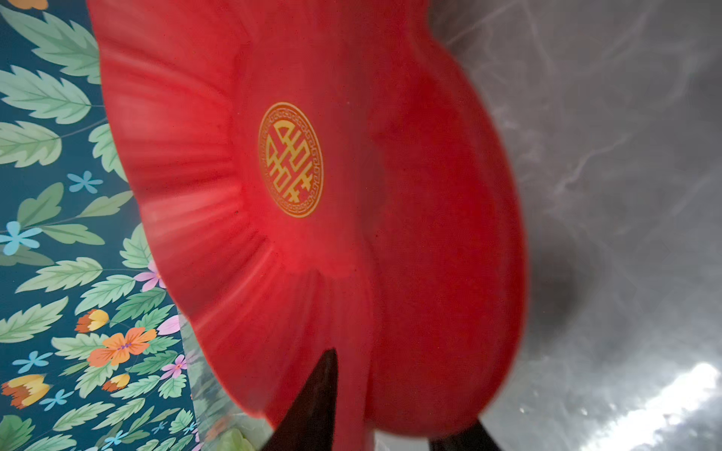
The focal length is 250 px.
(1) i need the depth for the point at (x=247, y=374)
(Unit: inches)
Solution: 6.0 in from the camera.
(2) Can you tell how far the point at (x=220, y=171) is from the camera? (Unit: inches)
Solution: Approximately 7.3 in.
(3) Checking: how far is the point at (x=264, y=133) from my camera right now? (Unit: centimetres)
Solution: 14.9 cm or so.
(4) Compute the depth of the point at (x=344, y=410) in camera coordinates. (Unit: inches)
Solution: I'd say 3.7 in.
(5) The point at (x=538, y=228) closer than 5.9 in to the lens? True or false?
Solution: true
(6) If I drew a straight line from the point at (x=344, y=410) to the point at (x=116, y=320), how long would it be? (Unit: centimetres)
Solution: Estimated: 52.5 cm.
